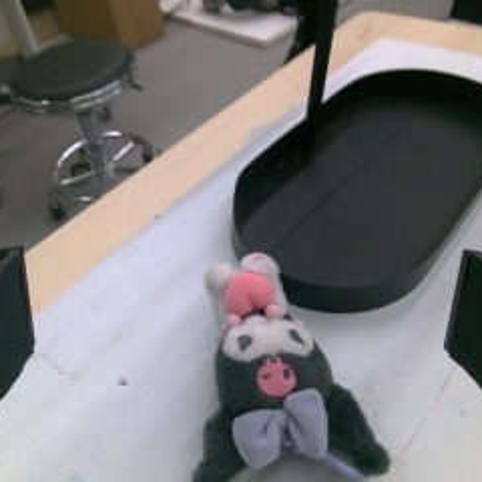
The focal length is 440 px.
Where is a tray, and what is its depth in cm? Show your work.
Position in the image: (356, 195)
Endpoints: (293, 129), (449, 234)
Apparent size = sqrt((449 - 293)**2 + (234 - 129)**2) = 188 px
Physical size ~ 15.5 cm
Distance = focal length * physical size / apparent size = 440 * 15.5 / 188 = 36.3 cm
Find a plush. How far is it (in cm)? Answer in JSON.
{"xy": [288, 410], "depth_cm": 20.7}
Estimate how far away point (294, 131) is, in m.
0.387
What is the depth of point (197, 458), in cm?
24.2
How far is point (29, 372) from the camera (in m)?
0.291
